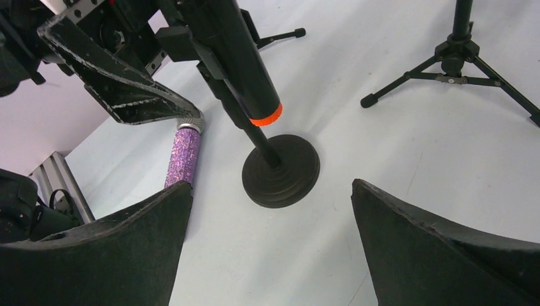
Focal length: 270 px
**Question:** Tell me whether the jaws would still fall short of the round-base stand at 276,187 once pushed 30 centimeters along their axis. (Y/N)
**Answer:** N

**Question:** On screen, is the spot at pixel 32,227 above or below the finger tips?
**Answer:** below

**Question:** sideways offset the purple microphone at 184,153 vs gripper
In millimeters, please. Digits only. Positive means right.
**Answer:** -135

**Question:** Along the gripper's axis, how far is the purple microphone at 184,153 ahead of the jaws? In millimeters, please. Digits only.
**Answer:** 188

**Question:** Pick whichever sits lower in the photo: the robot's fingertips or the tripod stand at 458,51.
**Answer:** the robot's fingertips

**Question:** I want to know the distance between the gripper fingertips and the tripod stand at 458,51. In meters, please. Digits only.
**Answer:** 0.289

